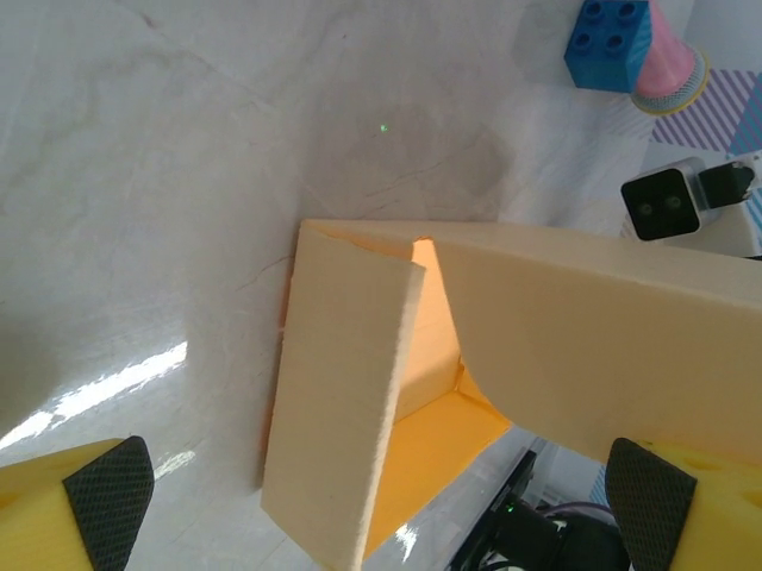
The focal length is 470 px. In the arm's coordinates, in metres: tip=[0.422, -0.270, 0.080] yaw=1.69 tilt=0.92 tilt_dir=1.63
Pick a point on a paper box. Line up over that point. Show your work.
Paper box: pixel (593, 339)
Going straight down, the gripper lands at: (200, 355)
Offset right in the image ≈ 0.039 m
Offset up in the image ≈ 0.018 m
Image right, in the arm's axes = (cos(yaw), sin(yaw)) = (cos(1.69), sin(1.69)) = (-0.119, 0.993)
Image up, in the arm's axes = (-sin(yaw), cos(yaw)) = (-0.993, -0.119)
Move = offset right * image right + offset up * image up = 0.039 * (-0.119, 0.993) + 0.018 * (-0.993, -0.119) = (-0.023, 0.037) m
New position = tip + move = (0.422, -0.270) + (-0.023, 0.037) = (0.399, -0.233) m
Length of the move = sqrt((-0.023)^2 + 0.037^2) = 0.044 m
Lined up to begin with (within 0.02 m)? 0.044 >= 0.02, so no
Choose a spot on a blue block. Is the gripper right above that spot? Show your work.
Blue block: pixel (610, 42)
Going straight down, the gripper lands at: (200, 355)
Offset right in the image ≈ 0.235 m
Offset up in the image ≈ 0.070 m
Image right, in the arm's axes = (cos(yaw), sin(yaw)) = (cos(1.69), sin(1.69)) = (-0.119, 0.993)
Image up, in the arm's axes = (-sin(yaw), cos(yaw)) = (-0.993, -0.119)
Move = offset right * image right + offset up * image up = 0.235 * (-0.119, 0.993) + 0.070 * (-0.993, -0.119) = (-0.097, 0.225) m
New position = tip + move = (0.422, -0.270) + (-0.097, 0.225) = (0.325, -0.045) m
Length of the move = sqrt((-0.097)^2 + 0.225^2) = 0.245 m
Lined up (within 0.02 m)? 0.245 >= 0.02, so no
